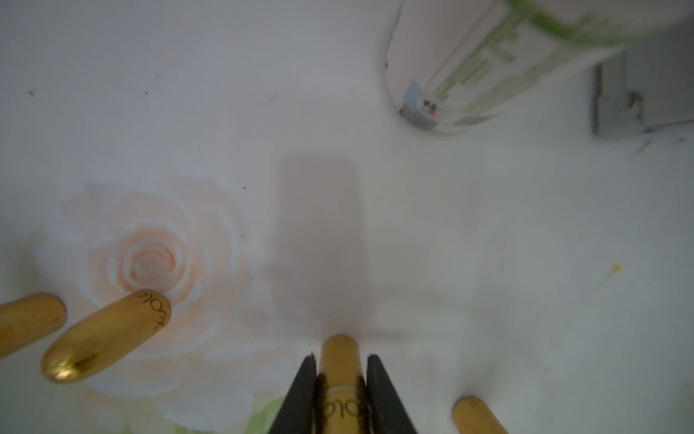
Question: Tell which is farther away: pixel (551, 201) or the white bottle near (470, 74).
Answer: Pixel (551, 201).

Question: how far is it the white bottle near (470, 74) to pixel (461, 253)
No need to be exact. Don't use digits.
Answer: Seventy-four millimetres.

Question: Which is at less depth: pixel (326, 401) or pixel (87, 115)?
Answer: Pixel (326, 401).

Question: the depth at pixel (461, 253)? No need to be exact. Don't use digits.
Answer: One hundred eleven millimetres.

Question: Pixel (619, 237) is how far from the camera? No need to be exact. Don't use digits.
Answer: One hundred eleven millimetres.

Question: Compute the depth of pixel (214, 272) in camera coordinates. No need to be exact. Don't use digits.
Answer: One hundred ten millimetres.

